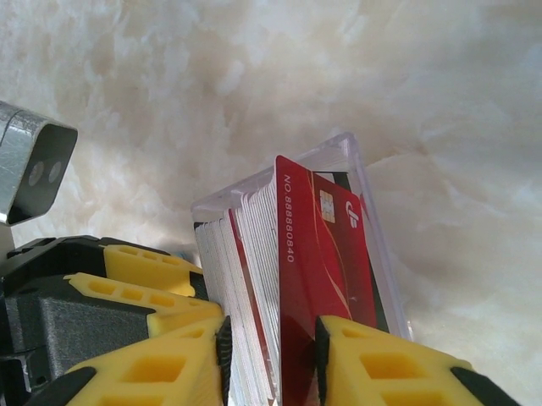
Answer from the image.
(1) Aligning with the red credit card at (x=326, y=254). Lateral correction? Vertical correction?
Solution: right: 1.8 centimeters, up: 1.0 centimeters
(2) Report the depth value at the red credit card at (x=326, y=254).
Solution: about 11.0 centimeters
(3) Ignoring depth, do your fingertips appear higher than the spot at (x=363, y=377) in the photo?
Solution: yes
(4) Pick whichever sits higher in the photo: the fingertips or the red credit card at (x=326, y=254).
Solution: the red credit card at (x=326, y=254)
